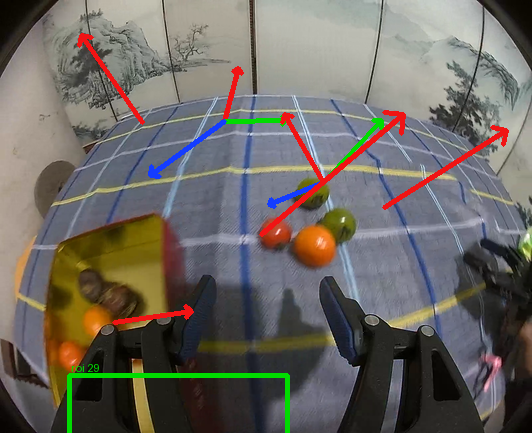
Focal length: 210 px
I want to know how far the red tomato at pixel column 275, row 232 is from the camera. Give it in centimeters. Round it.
It's 19 centimeters away.
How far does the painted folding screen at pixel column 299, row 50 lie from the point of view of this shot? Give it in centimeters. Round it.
The camera is 56 centimeters from the painted folding screen at pixel column 299, row 50.
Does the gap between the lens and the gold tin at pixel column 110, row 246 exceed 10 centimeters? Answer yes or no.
yes
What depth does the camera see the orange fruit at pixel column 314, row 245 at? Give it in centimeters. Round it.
Maybe 17 centimeters.
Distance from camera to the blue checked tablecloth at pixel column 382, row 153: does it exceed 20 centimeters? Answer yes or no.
yes
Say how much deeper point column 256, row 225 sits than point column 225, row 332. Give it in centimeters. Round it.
Point column 256, row 225 sits 7 centimeters further back.
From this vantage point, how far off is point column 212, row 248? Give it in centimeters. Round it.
It's 21 centimeters away.
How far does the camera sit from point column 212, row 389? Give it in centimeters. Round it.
Maybe 13 centimeters.
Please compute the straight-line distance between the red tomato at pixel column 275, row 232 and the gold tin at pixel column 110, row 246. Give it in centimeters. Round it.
It's about 20 centimeters.
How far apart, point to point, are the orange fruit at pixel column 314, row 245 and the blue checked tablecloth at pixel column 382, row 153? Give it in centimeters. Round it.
Somewhere around 27 centimeters.
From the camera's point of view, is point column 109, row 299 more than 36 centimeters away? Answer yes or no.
no
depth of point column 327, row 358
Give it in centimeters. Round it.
The camera is 14 centimeters from point column 327, row 358.
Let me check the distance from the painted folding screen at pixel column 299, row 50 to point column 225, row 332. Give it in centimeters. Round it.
Approximately 88 centimeters.
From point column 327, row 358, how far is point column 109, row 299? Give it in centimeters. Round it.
About 21 centimeters apart.
